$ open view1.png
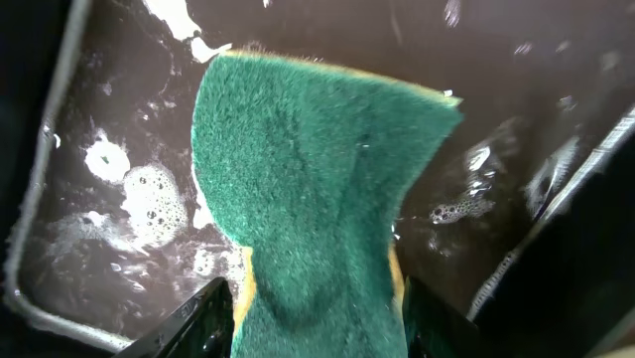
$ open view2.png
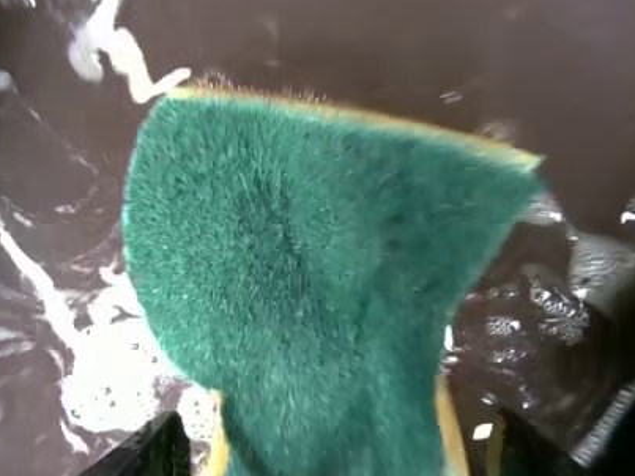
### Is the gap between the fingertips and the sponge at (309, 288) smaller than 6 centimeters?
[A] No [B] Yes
B

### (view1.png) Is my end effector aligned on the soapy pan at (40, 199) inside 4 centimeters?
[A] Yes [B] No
B

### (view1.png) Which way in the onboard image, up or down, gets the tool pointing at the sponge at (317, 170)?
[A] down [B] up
B

